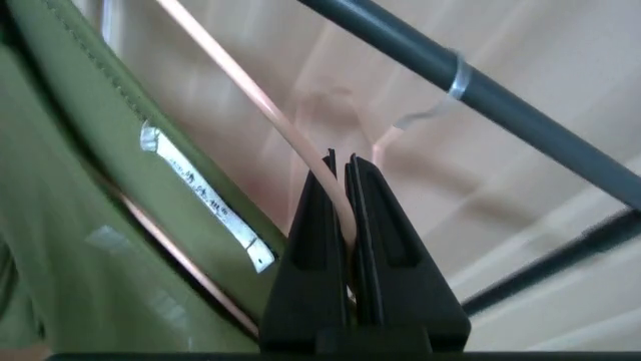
Under 0.5 meters from the camera, the point at (332, 42)? -> Yes.
Under 2 meters from the camera, the point at (522, 344)? -> Yes.
Under 0.34 meters from the camera, the point at (458, 215)? -> No.
